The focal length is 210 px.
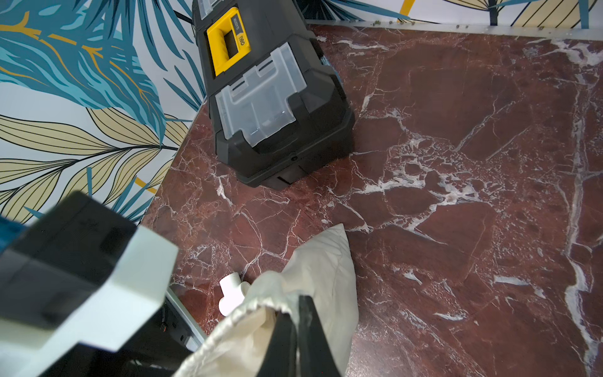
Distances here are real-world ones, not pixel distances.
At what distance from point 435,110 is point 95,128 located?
2.467ft

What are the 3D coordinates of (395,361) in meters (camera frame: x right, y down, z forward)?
(0.143, 0.236, 0.304)

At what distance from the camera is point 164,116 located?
2.091ft

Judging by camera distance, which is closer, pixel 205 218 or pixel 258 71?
pixel 258 71

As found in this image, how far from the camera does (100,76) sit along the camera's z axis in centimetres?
49.4

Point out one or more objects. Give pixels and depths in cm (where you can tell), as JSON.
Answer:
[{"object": "cloth", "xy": [326, 271]}, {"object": "black toolbox", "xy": [271, 97], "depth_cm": 27.7}]

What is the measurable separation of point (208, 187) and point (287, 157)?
30.5 cm

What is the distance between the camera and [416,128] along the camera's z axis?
37.0cm

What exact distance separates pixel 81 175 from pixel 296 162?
1.897 feet

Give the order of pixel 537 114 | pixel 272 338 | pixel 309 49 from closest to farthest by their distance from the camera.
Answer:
pixel 272 338
pixel 309 49
pixel 537 114

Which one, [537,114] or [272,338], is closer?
[272,338]

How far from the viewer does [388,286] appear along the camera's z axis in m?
0.330

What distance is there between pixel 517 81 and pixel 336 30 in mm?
356

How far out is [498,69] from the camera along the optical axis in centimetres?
34.1

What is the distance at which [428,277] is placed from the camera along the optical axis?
0.312 metres

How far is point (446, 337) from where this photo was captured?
288 mm

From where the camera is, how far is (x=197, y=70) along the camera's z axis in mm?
665

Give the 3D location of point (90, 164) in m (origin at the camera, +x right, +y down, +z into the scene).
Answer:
(-0.525, -0.050, 0.541)
